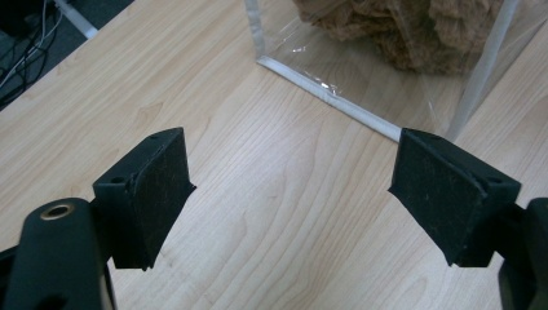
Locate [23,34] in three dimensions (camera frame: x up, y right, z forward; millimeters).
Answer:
(684, -1412, 1574)

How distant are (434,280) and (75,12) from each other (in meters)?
1.994

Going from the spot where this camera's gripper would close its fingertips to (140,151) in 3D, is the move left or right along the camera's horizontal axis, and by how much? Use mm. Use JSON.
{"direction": "left", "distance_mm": 45}

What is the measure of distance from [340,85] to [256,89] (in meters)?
0.084

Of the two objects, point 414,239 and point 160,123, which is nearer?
point 414,239

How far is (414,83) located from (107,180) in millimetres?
264

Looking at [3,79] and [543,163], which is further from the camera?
[3,79]

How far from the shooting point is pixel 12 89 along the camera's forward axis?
4.571ft

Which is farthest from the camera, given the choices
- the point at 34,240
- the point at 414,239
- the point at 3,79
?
the point at 3,79

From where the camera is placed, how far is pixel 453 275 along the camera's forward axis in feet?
0.625

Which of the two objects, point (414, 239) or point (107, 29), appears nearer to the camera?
point (414, 239)

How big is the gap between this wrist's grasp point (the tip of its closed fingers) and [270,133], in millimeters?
156

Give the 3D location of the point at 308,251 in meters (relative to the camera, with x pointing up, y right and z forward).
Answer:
(-0.073, 0.026, 0.214)

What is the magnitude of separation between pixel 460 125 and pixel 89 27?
1782 millimetres

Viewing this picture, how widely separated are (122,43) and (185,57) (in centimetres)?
10.4

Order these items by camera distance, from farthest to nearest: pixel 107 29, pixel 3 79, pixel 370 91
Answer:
pixel 3 79
pixel 107 29
pixel 370 91

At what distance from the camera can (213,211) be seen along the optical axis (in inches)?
9.52

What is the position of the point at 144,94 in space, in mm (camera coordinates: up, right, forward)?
(68, -146, 314)

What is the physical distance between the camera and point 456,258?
7.6cm

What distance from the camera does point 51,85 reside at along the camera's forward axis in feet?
1.156

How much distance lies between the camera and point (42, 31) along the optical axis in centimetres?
155.6

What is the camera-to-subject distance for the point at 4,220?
27.9 cm

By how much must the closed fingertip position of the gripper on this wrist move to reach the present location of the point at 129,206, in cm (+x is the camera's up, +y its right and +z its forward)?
(-1.7, -4.1, -3.8)

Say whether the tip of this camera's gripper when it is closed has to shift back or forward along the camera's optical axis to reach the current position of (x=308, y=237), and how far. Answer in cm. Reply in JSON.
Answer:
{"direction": "forward", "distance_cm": 11.1}

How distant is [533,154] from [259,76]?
24.3 cm

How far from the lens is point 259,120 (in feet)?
0.890

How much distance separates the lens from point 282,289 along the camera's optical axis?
20.6 centimetres
